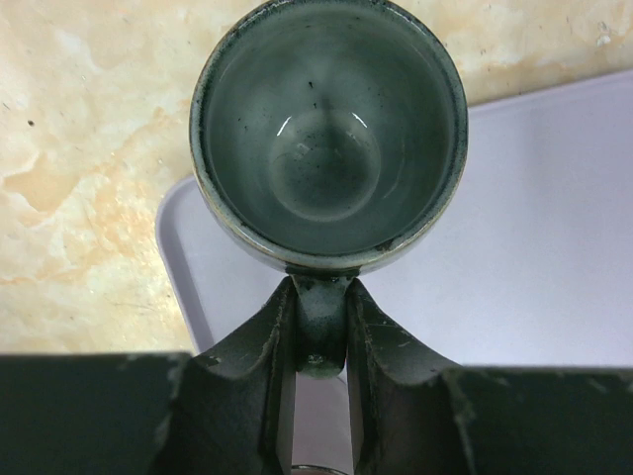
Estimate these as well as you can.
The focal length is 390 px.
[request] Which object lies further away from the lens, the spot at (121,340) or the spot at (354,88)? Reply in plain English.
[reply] Of the spot at (121,340) and the spot at (354,88), the one sitting further away is the spot at (121,340).
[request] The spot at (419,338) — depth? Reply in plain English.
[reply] In this image, the depth of the spot at (419,338) is roughly 9.8 inches.
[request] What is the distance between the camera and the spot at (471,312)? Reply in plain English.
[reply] The camera is separated from the spot at (471,312) by 9.7 inches.
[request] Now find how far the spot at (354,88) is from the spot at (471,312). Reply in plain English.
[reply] Measured point to point, the spot at (471,312) and the spot at (354,88) are 6.9 inches apart.
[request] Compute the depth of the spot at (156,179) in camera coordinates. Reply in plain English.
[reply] In camera coordinates, the spot at (156,179) has a depth of 8.6 inches.
